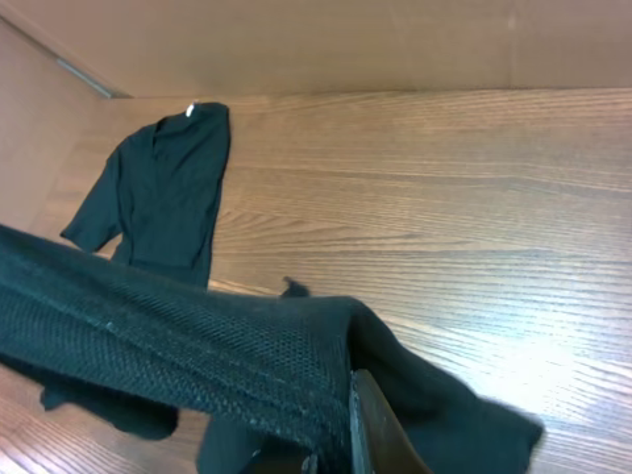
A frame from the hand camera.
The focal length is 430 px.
Estimate the camera's range to the point at (324, 256). In centimetres, please. Leave out the unit.
Answer:
64.1
Looking at this photo, what's the depth of the point at (100, 40)? In centimetres, please. Leave out the unit.
Answer:
81.3
What's the distance from my viewpoint to the point at (624, 262)? In centimetres, please. Leave out the unit.
Answer:
47.9
How far into the scene is the point at (224, 260), counting from the camera? In centimetres, please. Leave out the unit.
Answer:
71.0
farther from camera: the point at (28, 125) than the point at (275, 158)?
Answer:
Yes.
The point at (624, 262) is how far from the point at (324, 256)? In centimetres, please. Leave out the unit.
Answer:
38.3
Tell me the distance from the viewpoint to the point at (514, 178). In centimetres, please. Leave out the unit.
Answer:
57.4
